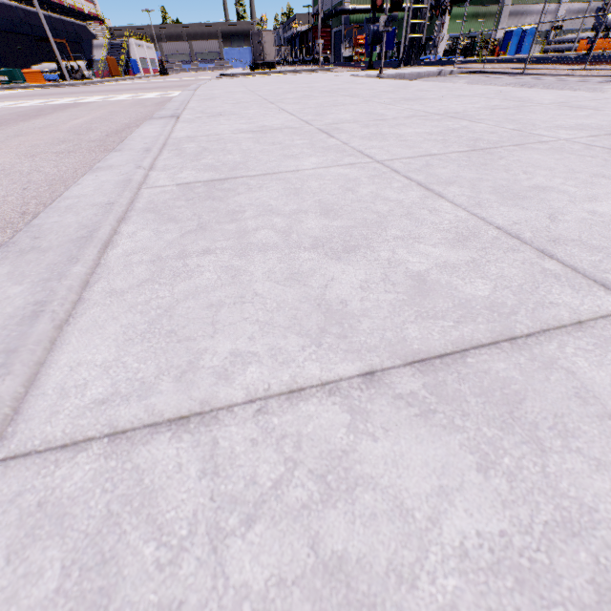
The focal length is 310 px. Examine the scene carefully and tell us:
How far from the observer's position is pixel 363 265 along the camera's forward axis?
0.85 meters

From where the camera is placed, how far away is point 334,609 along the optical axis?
321 millimetres

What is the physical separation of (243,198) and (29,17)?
61189 millimetres

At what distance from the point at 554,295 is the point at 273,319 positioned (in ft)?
2.15

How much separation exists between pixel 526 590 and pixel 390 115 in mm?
3572

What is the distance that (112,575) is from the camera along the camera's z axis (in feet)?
1.15

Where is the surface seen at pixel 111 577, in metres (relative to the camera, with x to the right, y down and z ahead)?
(-0.22, 0.31, 0.35)

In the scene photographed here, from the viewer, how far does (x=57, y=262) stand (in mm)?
896

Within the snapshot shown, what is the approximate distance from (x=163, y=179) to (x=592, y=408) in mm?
1855

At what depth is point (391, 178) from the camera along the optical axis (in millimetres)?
1460

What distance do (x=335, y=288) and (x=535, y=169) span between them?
1381 millimetres

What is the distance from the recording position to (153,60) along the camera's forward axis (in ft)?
206

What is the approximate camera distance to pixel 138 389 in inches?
21.8

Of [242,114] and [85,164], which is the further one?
[242,114]

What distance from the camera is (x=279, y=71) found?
2725 cm

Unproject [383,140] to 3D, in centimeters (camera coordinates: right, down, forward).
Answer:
(54, -115, 212)

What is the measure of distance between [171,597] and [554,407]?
0.59 m

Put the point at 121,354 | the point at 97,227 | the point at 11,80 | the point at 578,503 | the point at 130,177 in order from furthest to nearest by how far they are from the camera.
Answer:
the point at 11,80 > the point at 130,177 > the point at 97,227 > the point at 121,354 > the point at 578,503

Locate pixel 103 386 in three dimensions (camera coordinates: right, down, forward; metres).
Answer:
(-0.37, 0.15, 0.56)

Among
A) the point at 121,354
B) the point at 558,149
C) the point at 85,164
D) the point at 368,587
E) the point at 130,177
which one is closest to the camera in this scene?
the point at 368,587

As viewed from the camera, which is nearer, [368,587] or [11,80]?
[368,587]

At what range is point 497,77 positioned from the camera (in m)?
8.98

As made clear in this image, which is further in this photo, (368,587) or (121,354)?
(121,354)
